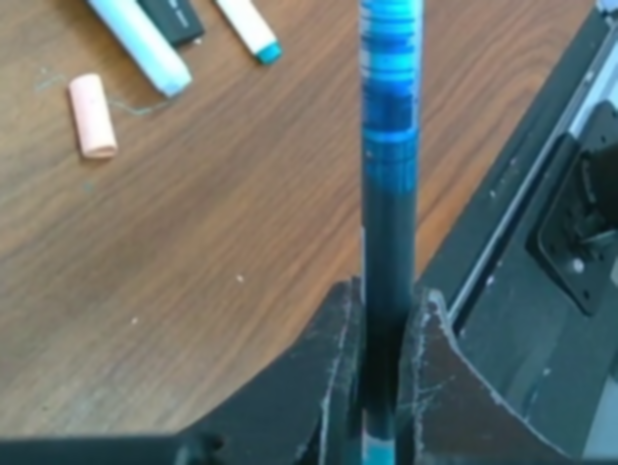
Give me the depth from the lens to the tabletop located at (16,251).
~26.0 cm
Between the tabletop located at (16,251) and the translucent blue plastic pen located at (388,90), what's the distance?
~18.9 cm
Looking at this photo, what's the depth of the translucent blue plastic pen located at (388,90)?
~11.0 cm
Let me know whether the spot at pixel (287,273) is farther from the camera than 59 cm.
no
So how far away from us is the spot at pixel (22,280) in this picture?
~25.9 cm
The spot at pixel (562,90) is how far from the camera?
~53.1 cm
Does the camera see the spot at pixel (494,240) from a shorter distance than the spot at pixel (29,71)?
no
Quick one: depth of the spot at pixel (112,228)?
~28.3 cm
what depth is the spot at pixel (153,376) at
~27.6 cm
